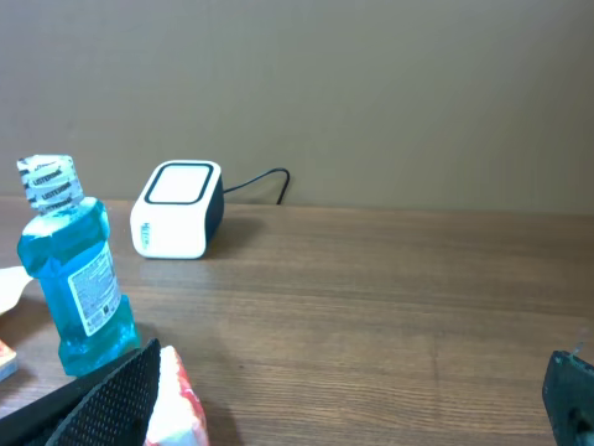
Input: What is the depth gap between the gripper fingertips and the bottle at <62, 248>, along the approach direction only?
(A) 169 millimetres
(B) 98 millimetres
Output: (A) 169 millimetres
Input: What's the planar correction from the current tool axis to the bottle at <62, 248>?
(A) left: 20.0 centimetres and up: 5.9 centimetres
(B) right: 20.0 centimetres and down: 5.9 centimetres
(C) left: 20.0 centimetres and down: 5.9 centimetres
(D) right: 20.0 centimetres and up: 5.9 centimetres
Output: (C) left: 20.0 centimetres and down: 5.9 centimetres
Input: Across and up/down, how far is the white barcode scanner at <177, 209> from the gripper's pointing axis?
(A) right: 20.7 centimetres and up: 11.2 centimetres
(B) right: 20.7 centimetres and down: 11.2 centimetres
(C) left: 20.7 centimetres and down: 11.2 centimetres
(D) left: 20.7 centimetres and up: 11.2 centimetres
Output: (C) left: 20.7 centimetres and down: 11.2 centimetres
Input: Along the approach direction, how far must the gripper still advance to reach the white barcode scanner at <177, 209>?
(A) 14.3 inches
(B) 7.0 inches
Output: (A) 14.3 inches
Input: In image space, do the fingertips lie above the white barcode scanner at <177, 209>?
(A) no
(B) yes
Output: (A) no
